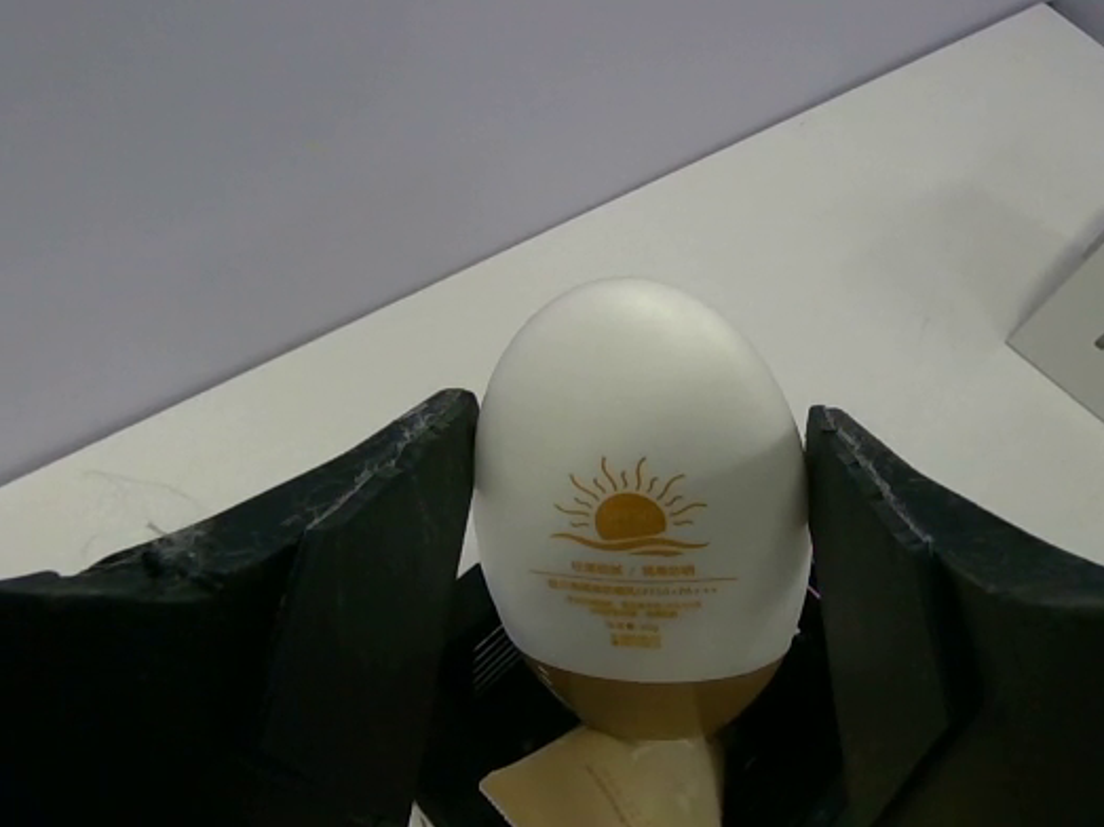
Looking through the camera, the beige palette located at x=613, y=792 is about 15 centimeters away.
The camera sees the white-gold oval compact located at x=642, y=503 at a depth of 13 centimeters.
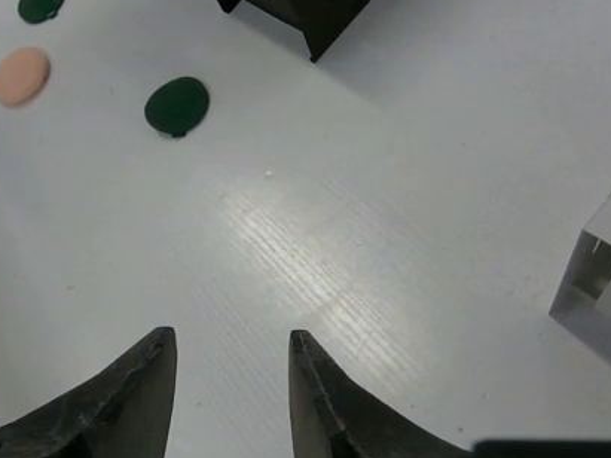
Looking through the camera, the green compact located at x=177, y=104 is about 47 centimeters away.
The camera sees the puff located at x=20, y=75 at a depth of 55 centimeters.
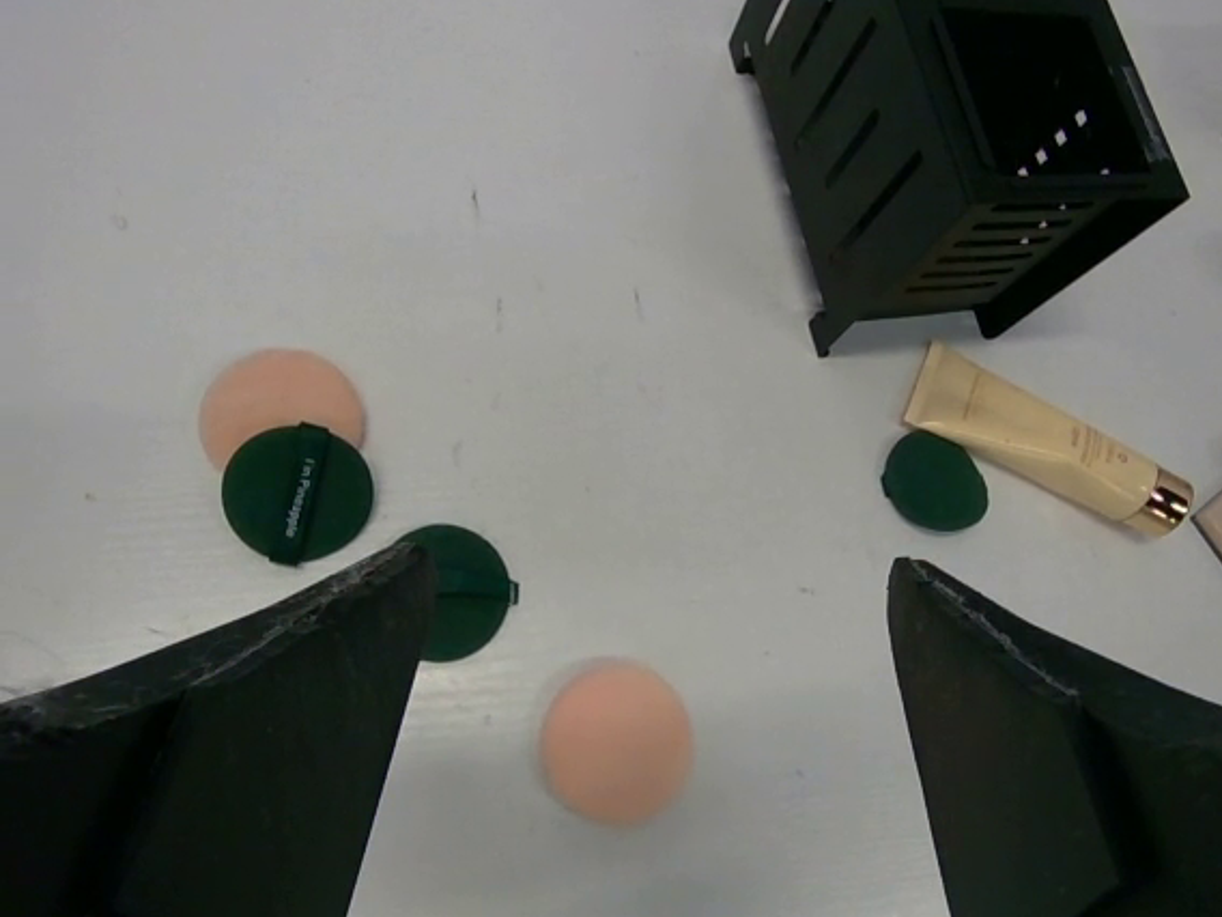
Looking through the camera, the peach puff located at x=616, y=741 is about 33 centimeters away.
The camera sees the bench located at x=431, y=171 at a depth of 39 centimeters.
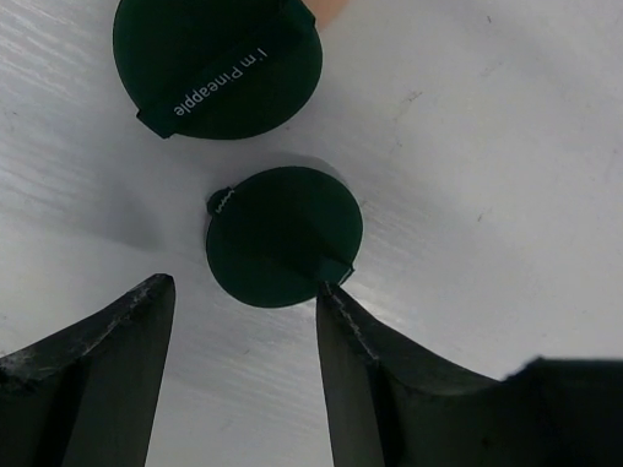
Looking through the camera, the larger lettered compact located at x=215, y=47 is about 11 centimeters away.
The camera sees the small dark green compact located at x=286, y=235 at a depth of 16 centimeters.
